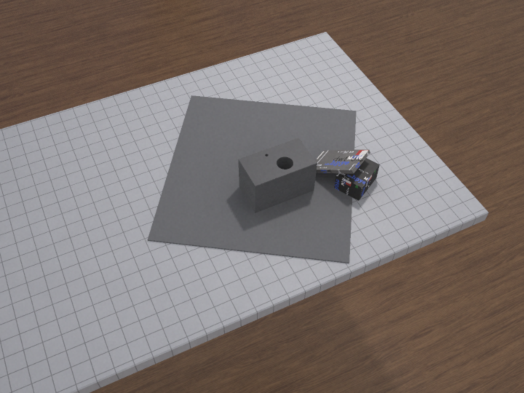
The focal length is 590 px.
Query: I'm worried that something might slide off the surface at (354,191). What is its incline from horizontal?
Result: 90 degrees
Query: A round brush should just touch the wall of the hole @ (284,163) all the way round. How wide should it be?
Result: 3.1 centimeters
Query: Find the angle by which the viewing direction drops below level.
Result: 51 degrees
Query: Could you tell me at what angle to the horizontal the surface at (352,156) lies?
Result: 33 degrees
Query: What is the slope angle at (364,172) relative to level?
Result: 0 degrees
